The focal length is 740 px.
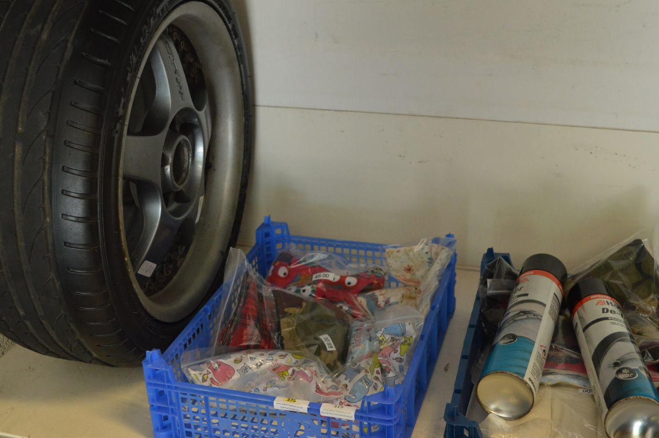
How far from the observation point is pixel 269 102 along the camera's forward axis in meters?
1.37

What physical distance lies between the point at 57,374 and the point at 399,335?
1.69 ft

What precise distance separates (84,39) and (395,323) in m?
0.56

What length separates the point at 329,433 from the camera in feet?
2.91

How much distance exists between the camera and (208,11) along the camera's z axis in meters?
1.14

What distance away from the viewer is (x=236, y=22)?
125cm

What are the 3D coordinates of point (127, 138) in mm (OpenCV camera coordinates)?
(-286, -114, 1059)

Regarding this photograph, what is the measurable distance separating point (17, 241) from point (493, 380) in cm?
58

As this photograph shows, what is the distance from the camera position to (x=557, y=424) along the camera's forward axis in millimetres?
889

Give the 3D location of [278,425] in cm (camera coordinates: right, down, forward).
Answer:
(-6, 26, 91)

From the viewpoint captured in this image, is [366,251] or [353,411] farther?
[366,251]

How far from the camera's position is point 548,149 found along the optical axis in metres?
1.26

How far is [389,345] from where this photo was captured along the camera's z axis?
1027 mm

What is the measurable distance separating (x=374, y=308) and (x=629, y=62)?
22.6 inches

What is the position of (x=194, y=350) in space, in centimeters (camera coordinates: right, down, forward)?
(-18, 18, 101)

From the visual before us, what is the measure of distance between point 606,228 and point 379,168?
1.38 feet

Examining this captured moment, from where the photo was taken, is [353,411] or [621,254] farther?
[621,254]

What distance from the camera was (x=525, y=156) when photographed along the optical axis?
1.27m

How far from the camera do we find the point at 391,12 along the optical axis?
126cm

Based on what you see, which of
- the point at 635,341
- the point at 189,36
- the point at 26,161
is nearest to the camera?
the point at 26,161

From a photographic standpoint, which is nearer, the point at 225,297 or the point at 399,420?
the point at 399,420

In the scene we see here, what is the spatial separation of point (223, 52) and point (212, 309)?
1.43ft

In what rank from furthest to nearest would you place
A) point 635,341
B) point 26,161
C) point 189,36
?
1. point 189,36
2. point 635,341
3. point 26,161
